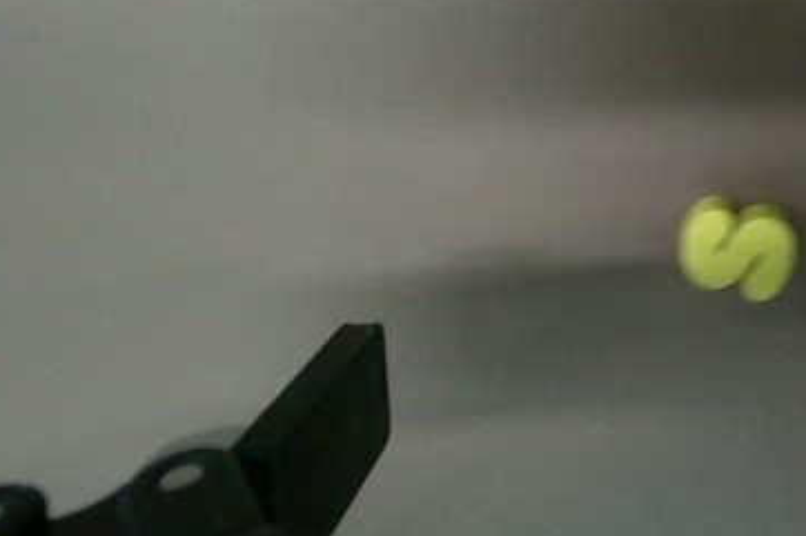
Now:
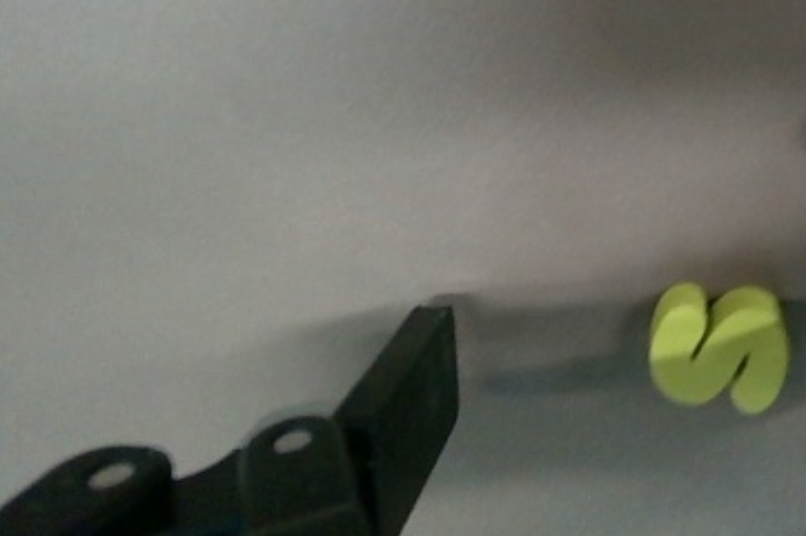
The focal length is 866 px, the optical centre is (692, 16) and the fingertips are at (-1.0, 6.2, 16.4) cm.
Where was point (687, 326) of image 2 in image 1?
[713, 227]
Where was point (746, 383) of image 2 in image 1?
[757, 276]
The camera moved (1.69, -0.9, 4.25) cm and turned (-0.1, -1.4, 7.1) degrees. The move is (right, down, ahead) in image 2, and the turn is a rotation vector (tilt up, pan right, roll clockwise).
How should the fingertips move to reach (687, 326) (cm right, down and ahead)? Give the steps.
Match in image 1: (713, 227)
Lens distortion: small
Without the rotation = (713, 227) rotated by (0.1, 1.4, -7.1) degrees = (760, 220)
Parallax in y = 220 - 326 = -106 px
Pixels from centre = 220 - 16 = 204 px
Depth = (focal length * move down - pixels from centre * move ahead) / parallax = (866 * (-0.9) - 204 * 4.25) / (-106) = (-779.4 - 867) / (-106) = -1646.4 / (-106) = 15.5 cm
Right of the camera = (x - centre x) * depth / focal length = (687 - 692) * 15.5 / 866 = -0.1 cm
Down from the camera = (y - centre y) * depth / focal length = (326 - 16) * 15.5 / 866 = 5.5 cm
Offset = (right, down, depth) - fingertips = (-0.1, 5.5, 15.5) - (-1.0, 6.2, 16.4) = (0.9, -0.7, -0.9) cm
Is that point where the fingertips would close? yes
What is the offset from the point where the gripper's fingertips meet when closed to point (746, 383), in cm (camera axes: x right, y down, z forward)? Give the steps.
Match in image 1: (757, 276)
Lens distortion: small
Without the rotation = (757, 276) rotated by (0.1, 1.4, -7.1) degrees = (810, 264)
Parallax in y = 264 - 383 = -119 px
Pixels from centre = 264 - 16 = 248 px
Depth = (focal length * move down - pixels from centre * move ahead) / parallax = (866 * (-0.9) - 248 * 4.25) / (-119) = (-779.4 - 1054) / (-119) = -1833.4 / (-119) = 15.4 cm
Right of the camera = (x - centre x) * depth / focal length = (746 - 692) * 15.4 / 866 = 1.0 cm
Down from the camera = (y - centre y) * depth / focal length = (383 - 16) * 15.4 / 866 = 6.5 cm
Offset = (right, down, depth) - fingertips = (1.0, 6.5, 15.4) - (-1.0, 6.2, 16.4) = (2.0, 0.3, -1.0) cm
Is that point where the fingertips would close? maybe
